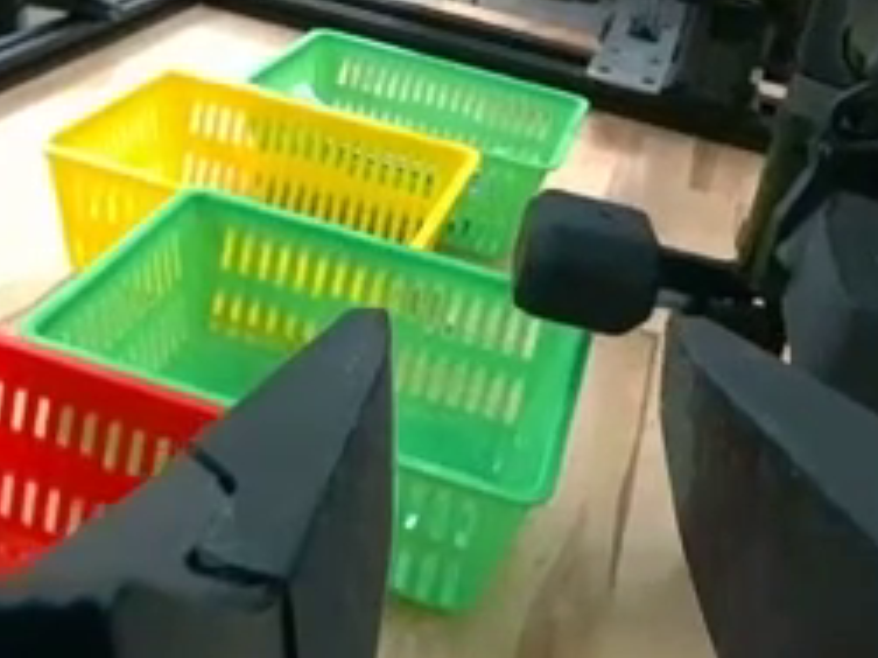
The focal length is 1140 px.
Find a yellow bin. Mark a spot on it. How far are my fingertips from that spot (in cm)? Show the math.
Where the fingertips would meet: at (543, 366), depth ≈ 11.0 cm
Yellow bin: at (197, 134), depth ≈ 56.8 cm
Ahead = object depth - fingertip depth = 56.8 - 11.0 = 45.8 cm
Right of the fingertips ≈ -13.0 cm
Down from the fingertips ≈ -3.5 cm
Distance = √(ahead² + right² + down²) = √(45.8² + (-13.0)² + (-3.5)²) = 47.7 cm
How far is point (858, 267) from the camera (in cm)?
26.0
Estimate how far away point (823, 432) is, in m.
0.08
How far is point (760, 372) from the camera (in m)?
0.09
